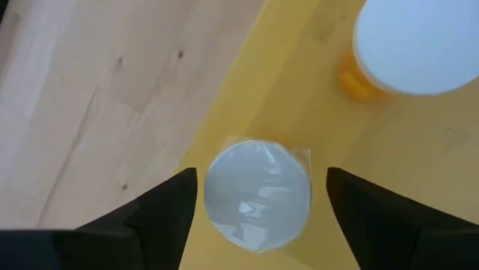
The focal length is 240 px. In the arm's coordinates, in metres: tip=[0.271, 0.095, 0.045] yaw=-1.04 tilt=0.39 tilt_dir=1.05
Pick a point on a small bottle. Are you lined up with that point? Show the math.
Small bottle: pixel (258, 195)
Going straight down, the gripper lands at: (264, 179)
Error right in the picture ≈ -0.001 m
Error up in the picture ≈ -0.003 m
Picture right, in the arm's axes = (cos(yaw), sin(yaw)) = (cos(-1.04), sin(-1.04)) = (0.506, -0.862)
Picture up, in the arm's axes = (-sin(yaw), cos(yaw)) = (0.862, 0.506)
Move = error right × picture right + error up × picture up = -0.001 × (0.506, -0.862) + (-0.003) × (0.862, 0.506) = (-0.003, -0.001) m
New position = tip + move = (0.271, 0.095) + (-0.003, -0.001) = (0.268, 0.094) m
Distance to move = √((-0.003)² + (-0.001)²) = 0.003 m
Lined up (within 0.02 m)? 0.003 < 0.02, so yes
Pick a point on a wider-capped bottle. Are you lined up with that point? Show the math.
Wider-capped bottle: pixel (415, 45)
Going straight down, the gripper lands at: (264, 179)
Error right in the picture ≈ 0.055 m
Error up in the picture ≈ 0.051 m
Picture right, in the arm's axes = (cos(yaw), sin(yaw)) = (cos(-1.04), sin(-1.04)) = (0.506, -0.862)
Picture up, in the arm's axes = (-sin(yaw), cos(yaw)) = (0.862, 0.506)
Move = error right × picture right + error up × picture up = 0.055 × (0.506, -0.862) + 0.051 × (0.862, 0.506) = (0.072, -0.022) m
New position = tip + move = (0.271, 0.095) + (0.072, -0.022) = (0.343, 0.073) m
Distance to move = √(0.072² + (-0.022)²) = 0.075 m
Lined up (within 0.02 m)? 0.075 ≥ 0.02, so no
